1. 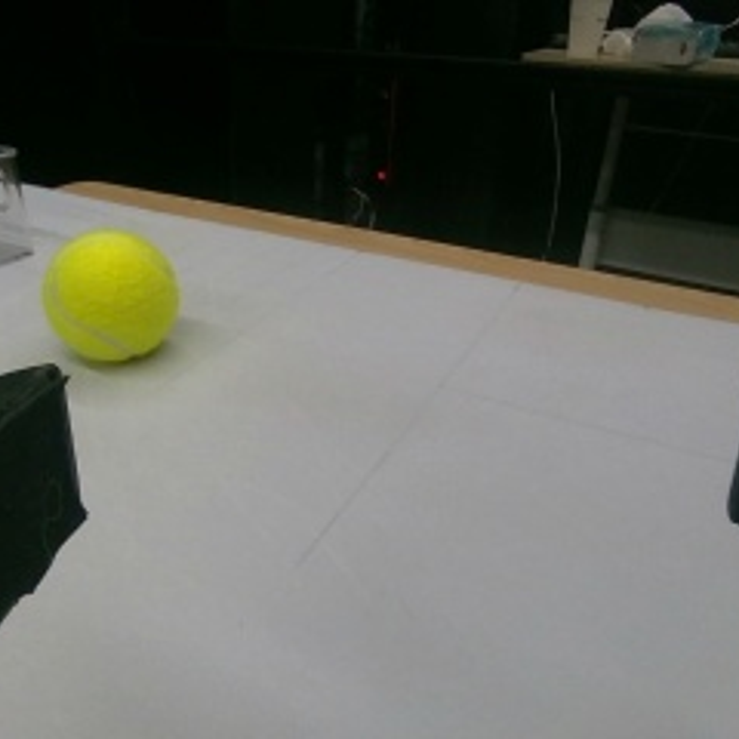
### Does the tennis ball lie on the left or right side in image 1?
left

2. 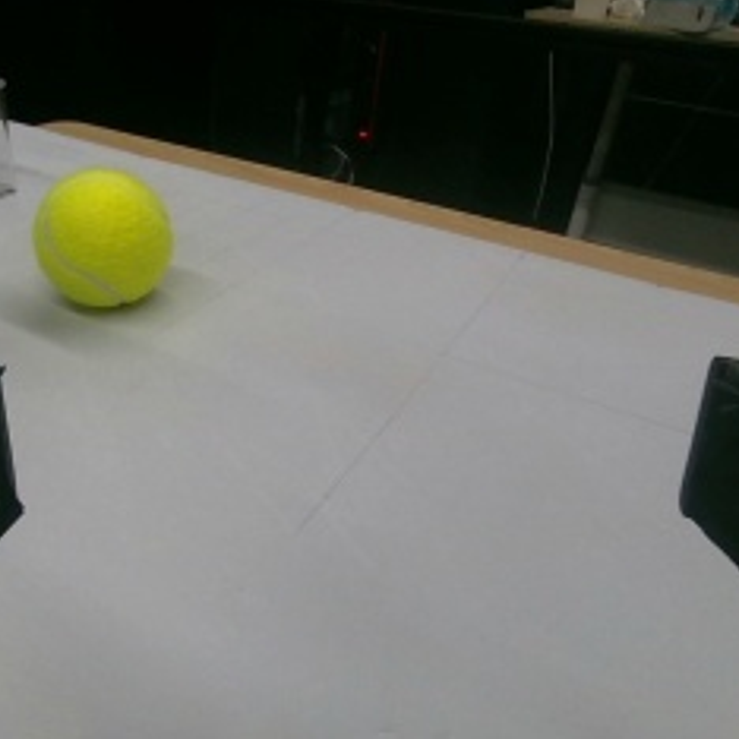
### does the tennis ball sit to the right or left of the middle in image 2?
left

